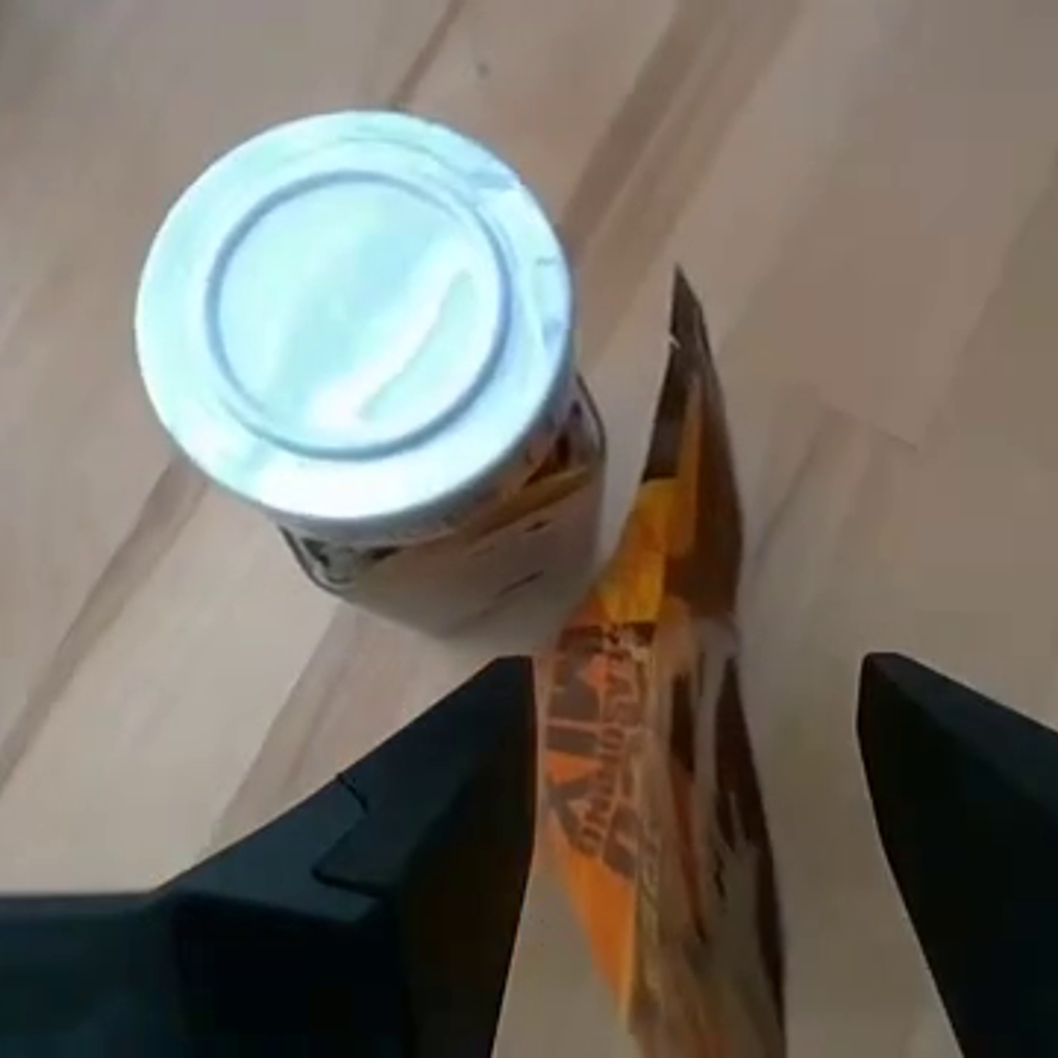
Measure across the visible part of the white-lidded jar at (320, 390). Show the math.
Actual size ~ 4.2 cm
Opposite edges: (162, 424), (573, 337)
Size in the image = sqrt((573 - 162)**2 + (424 - 337)**2) = 420 px
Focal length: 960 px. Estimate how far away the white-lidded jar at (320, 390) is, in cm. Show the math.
Distance = focal length * actual size / size in the image = 960 * 4.2 / 420 = 9.6 cm
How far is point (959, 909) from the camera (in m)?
0.080
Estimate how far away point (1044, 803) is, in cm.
6.8
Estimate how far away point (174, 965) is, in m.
0.037
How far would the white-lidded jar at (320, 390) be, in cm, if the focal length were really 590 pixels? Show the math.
Distance = focal length * actual size / size in the image = 590 * 4.2 / 420 = 5.9 cm
